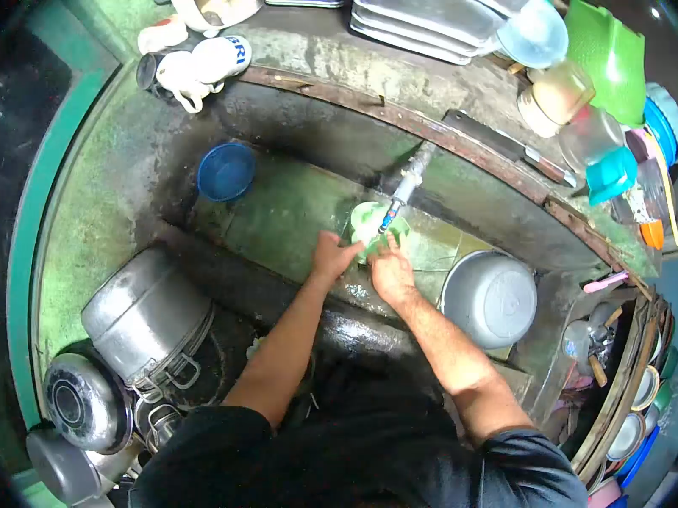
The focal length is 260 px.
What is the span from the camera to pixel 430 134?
443mm

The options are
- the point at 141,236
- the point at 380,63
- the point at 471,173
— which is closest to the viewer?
the point at 380,63

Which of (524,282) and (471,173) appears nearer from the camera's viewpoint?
(471,173)

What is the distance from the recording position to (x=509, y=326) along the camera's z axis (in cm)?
68.7

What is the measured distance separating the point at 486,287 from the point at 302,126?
0.72 m

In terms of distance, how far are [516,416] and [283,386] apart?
13.28 inches

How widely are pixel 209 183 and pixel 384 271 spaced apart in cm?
67.4

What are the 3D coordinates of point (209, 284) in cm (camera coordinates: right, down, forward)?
(-32.6, 7.7, 59.8)

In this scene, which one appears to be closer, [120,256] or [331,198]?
[120,256]

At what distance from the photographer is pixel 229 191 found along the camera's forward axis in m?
0.84

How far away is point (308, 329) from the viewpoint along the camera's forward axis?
431 millimetres

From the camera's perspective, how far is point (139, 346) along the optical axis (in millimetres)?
380

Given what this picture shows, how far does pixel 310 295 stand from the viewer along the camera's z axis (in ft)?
1.49

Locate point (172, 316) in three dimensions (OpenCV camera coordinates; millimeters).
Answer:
(-343, 128, 451)

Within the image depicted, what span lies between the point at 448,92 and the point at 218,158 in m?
0.75

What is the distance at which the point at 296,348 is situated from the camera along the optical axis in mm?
402

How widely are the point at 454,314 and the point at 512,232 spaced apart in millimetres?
329

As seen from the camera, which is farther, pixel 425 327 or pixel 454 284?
pixel 454 284

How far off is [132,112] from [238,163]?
451 millimetres

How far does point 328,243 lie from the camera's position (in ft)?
1.86

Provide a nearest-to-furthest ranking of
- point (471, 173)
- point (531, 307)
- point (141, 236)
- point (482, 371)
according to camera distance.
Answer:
point (482, 371)
point (471, 173)
point (141, 236)
point (531, 307)

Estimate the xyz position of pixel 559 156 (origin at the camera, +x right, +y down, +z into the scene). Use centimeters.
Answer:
(39.6, -17.6, 32.2)

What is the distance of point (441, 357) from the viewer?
374 millimetres
